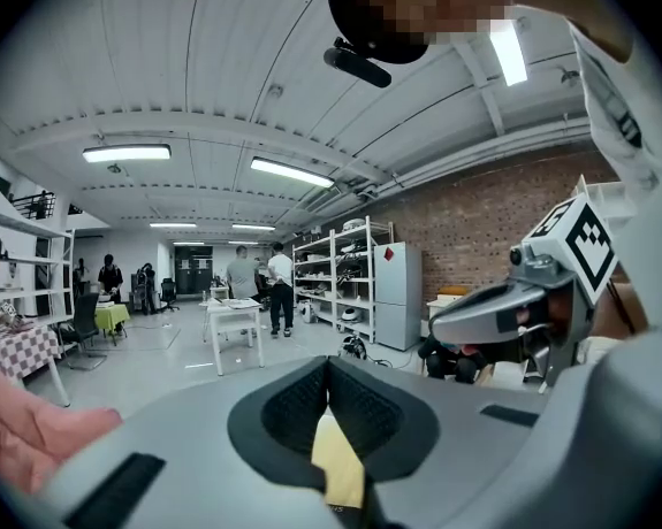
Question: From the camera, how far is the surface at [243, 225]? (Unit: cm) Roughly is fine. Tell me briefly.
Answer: The range from the camera to the surface at [243, 225] is 437 cm.

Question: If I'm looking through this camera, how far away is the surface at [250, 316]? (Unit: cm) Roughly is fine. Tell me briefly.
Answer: The surface at [250, 316] sits 207 cm from the camera.

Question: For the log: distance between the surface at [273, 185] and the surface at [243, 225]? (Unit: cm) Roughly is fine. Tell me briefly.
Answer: Measured point to point, the surface at [273, 185] and the surface at [243, 225] are 175 cm apart.

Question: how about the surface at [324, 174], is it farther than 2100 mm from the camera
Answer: Yes

